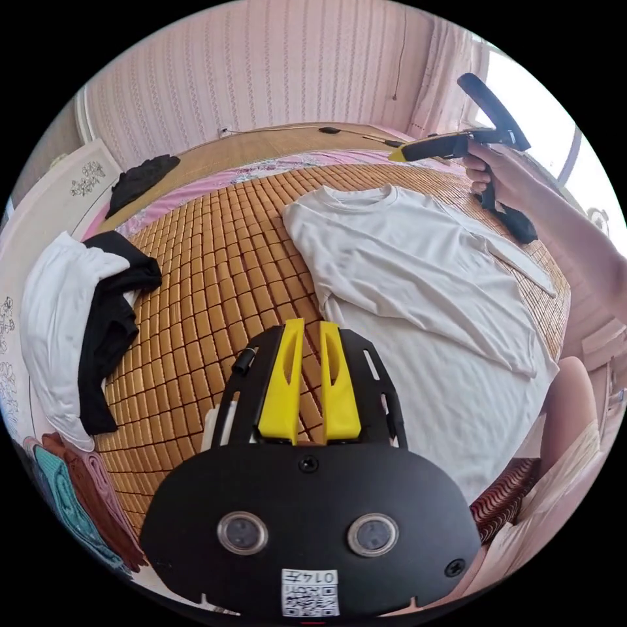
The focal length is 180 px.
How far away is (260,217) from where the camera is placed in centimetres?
37.6

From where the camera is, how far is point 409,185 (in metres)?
0.487

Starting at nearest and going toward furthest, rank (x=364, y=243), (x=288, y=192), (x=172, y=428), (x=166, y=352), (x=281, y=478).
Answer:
(x=281, y=478), (x=172, y=428), (x=166, y=352), (x=364, y=243), (x=288, y=192)

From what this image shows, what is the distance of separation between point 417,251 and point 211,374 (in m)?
0.437

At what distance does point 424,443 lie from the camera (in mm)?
195

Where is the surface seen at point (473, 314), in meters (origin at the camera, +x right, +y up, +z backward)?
(0.300, 0.008, -0.273)

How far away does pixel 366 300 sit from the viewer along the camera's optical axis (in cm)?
27.9

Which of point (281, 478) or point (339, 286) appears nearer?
point (281, 478)

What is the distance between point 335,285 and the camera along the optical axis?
0.921ft

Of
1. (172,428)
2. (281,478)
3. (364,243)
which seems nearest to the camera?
(281,478)

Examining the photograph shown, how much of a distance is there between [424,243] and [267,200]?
0.398 metres

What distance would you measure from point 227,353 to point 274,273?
0.497 feet

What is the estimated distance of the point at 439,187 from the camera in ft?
1.707

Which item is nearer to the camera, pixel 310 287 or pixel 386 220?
pixel 310 287

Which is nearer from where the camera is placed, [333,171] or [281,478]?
[281,478]

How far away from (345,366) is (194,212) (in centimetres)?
57.2

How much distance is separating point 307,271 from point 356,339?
23.0cm

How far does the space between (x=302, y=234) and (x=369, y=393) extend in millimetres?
329

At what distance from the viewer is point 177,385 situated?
8.73 inches

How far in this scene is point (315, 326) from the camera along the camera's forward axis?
0.266 meters

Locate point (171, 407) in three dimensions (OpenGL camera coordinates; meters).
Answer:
(-0.217, -0.133, -0.206)

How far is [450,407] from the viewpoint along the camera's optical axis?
0.213 m

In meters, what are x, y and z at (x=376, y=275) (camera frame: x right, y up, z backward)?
(0.106, 0.076, -0.306)
